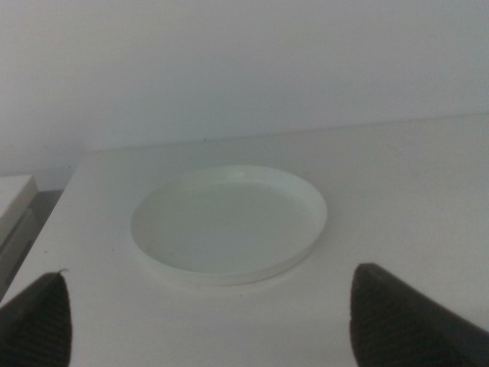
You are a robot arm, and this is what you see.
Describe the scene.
A shallow, round white dish sits empty on a white tabletop in front of a plain, pale wall. Two dark, blurry gripper fingers reach in from the bottom corners. Part of another light-coloured object shows at the left edge, with a dark gap beside the table.
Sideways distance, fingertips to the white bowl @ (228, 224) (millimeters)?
right 29
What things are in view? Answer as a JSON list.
["round white plate", "white table", "pale wall", "two dark gripper fingers", "light-coloured object at the left edge"]
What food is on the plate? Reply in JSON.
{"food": null, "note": "The plate is empty."}
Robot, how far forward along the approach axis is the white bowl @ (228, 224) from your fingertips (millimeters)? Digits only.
303
